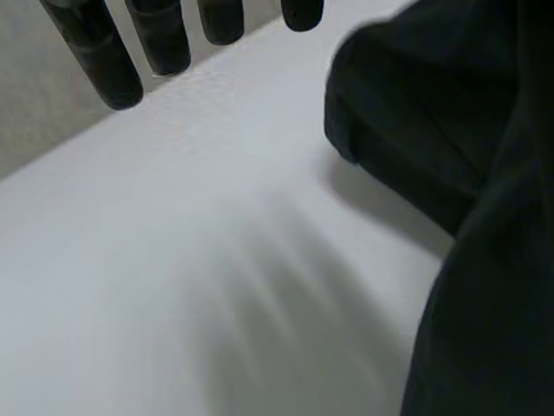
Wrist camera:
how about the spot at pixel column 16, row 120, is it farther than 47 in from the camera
No.
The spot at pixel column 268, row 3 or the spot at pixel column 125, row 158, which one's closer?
spot at pixel column 125, row 158
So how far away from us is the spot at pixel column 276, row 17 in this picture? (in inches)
26.3
